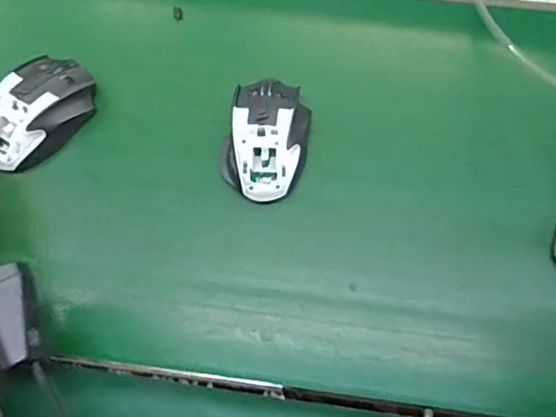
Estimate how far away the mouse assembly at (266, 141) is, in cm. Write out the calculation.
Edges: (266, 79), (266, 203)
Actual size: about 11.3 cm
Size in pixels = 203 - 79 = 124 px
Focal length: about 520 px
Distance from the camera = focal length * actual size / size in pixels = 520 * 11.3 / 124 = 47.4 cm
